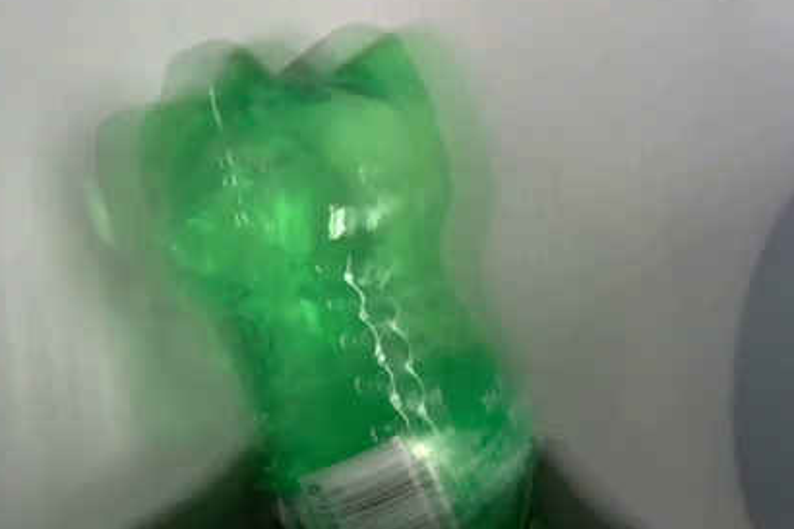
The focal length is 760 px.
TCP lateral offset to the green bottle at (363, 417): left: 5 mm
camera depth of the green bottle at (363, 417): 115 mm
